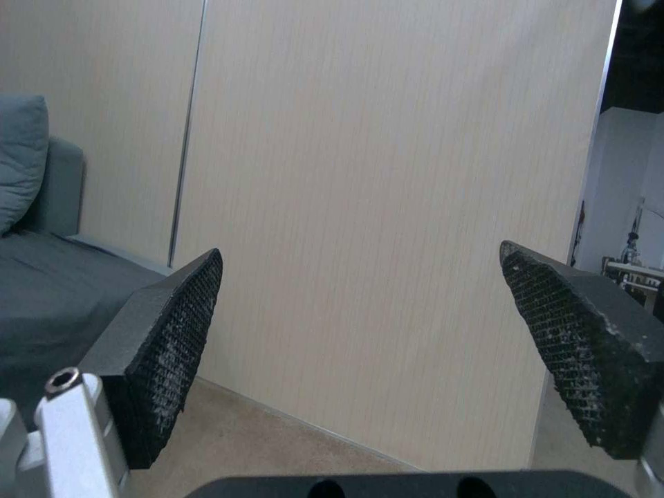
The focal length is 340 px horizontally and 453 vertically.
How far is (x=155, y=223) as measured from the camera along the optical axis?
1274mm

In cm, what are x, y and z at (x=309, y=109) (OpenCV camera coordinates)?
(-8.3, -35.4, 113.5)

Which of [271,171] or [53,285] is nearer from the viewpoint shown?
[53,285]

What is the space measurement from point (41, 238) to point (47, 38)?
25.23 inches

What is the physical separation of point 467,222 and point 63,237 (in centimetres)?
139.2

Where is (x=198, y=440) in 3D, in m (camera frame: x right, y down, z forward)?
(-0.395, 0.415, 0.976)

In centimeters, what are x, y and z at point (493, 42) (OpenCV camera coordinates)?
(47.7, -46.7, 100.7)

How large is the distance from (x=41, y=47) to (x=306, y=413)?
4.912ft

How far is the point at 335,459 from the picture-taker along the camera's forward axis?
1063 millimetres

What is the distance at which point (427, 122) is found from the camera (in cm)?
105.8

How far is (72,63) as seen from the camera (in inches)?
51.45

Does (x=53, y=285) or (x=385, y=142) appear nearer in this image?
(x=53, y=285)

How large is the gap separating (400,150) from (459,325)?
455mm

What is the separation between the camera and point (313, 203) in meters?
1.15

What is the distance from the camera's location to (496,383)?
41.27 inches

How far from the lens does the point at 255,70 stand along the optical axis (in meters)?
1.17

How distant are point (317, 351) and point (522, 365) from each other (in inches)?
25.47

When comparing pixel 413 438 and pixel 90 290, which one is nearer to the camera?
pixel 90 290

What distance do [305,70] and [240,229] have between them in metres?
0.47

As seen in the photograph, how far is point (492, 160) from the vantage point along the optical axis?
3.353 ft

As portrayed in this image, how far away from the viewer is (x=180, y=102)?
1226mm
